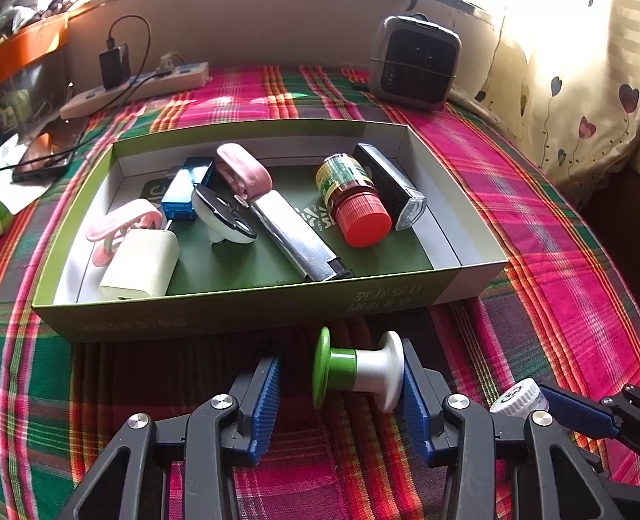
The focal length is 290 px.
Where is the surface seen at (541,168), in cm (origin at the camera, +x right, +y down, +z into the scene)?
(42.4, -18.4, 42.1)

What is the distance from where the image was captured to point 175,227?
16.4 centimetres

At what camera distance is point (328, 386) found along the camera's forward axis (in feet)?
0.341

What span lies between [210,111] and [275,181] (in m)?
0.156

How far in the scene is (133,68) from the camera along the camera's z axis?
388mm

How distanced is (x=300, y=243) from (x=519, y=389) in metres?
0.133

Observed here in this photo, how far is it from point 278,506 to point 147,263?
121mm

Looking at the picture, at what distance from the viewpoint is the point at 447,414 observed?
71 mm

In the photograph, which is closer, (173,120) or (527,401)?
(527,401)

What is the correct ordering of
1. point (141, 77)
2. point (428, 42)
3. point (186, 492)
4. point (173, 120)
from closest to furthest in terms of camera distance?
1. point (186, 492)
2. point (173, 120)
3. point (428, 42)
4. point (141, 77)

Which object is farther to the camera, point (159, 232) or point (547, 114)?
point (547, 114)

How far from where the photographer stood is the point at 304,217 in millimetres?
180

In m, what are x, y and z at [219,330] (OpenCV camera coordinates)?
(-0.045, 0.031, 0.121)

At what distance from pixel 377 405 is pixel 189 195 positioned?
152mm

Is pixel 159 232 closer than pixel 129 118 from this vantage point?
Yes

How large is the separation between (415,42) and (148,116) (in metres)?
0.344

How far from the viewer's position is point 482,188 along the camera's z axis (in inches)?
9.61

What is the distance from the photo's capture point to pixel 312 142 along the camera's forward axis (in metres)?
0.213

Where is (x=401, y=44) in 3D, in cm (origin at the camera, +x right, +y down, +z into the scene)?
(9.9, -28.1, 28.8)

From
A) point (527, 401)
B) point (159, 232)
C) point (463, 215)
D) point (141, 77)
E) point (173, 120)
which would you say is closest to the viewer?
point (527, 401)

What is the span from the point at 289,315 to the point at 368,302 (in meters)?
0.036

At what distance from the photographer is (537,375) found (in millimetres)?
126

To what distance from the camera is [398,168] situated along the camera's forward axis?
0.756ft
